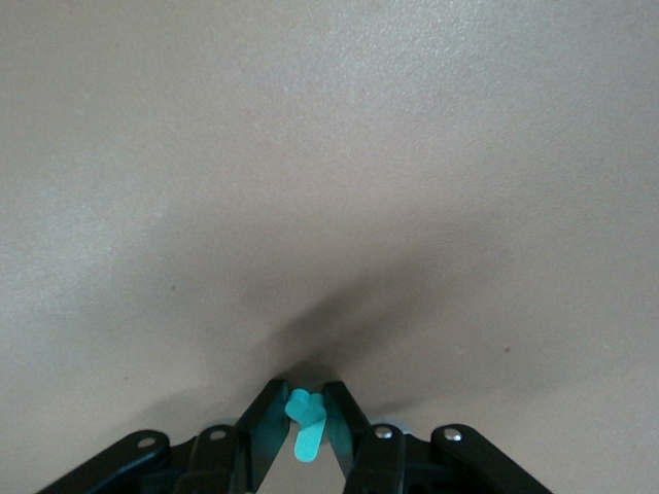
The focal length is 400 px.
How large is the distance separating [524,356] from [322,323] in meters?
0.076

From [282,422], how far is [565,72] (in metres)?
0.147

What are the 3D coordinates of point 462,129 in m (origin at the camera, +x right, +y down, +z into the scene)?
(0.042, -0.040, 0.129)

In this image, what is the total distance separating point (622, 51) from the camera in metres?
0.123

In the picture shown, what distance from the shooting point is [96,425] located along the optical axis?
15.8cm

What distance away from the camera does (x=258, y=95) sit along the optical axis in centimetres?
12.8

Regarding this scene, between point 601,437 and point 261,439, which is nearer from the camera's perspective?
point 261,439

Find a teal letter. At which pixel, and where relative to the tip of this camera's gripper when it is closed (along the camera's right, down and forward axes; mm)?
(306,423), offset (2, -7, -37)

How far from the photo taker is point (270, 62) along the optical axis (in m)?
0.126

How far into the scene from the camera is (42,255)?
0.142 m

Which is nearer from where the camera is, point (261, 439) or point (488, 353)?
point (261, 439)

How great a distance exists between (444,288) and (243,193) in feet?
0.254

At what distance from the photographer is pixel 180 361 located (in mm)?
151

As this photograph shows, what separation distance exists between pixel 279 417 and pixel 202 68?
0.384ft

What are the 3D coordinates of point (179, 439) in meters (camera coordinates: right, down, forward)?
(-0.061, 0.076, 0.159)

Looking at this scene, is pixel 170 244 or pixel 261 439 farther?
pixel 170 244

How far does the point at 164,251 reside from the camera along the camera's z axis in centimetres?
14.1

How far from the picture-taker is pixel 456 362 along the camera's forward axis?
14.9 cm
